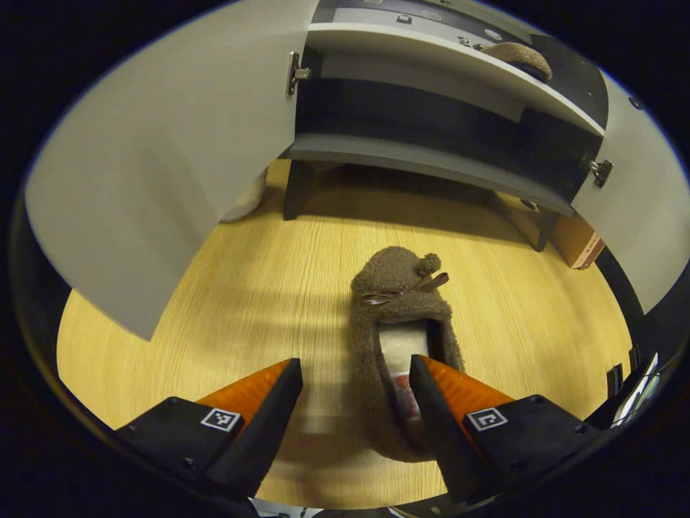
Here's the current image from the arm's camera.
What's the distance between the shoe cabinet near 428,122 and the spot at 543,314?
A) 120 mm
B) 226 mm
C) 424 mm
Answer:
C)
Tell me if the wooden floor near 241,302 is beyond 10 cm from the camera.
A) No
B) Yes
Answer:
B)
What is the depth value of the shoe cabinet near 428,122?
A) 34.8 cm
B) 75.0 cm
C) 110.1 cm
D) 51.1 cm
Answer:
A)
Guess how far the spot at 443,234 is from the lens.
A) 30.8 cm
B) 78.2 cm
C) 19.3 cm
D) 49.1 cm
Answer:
A)
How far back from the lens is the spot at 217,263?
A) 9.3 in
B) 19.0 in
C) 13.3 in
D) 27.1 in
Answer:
A)
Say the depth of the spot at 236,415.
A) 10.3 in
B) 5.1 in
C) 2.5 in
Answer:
C)
